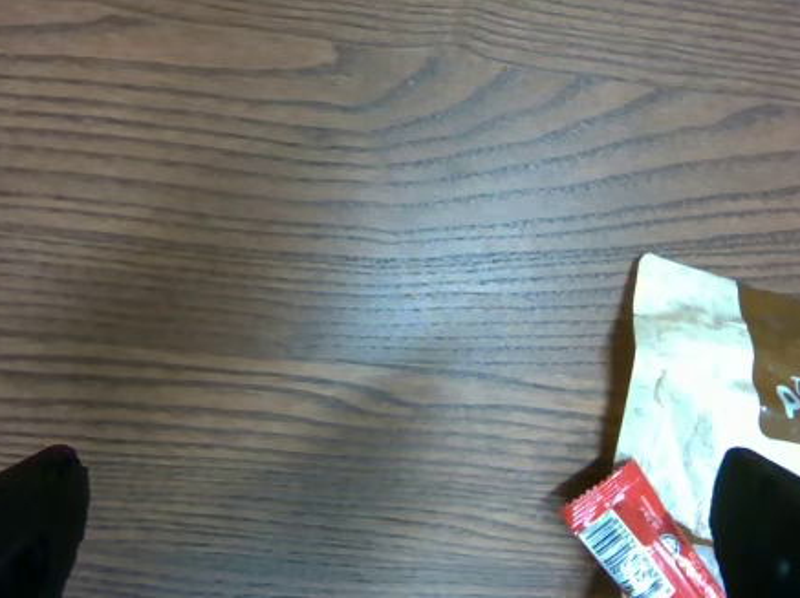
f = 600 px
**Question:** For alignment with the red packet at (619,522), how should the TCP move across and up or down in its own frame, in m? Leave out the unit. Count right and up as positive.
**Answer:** [0.082, -0.102]

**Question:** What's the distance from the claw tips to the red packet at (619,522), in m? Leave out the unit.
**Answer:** 0.153

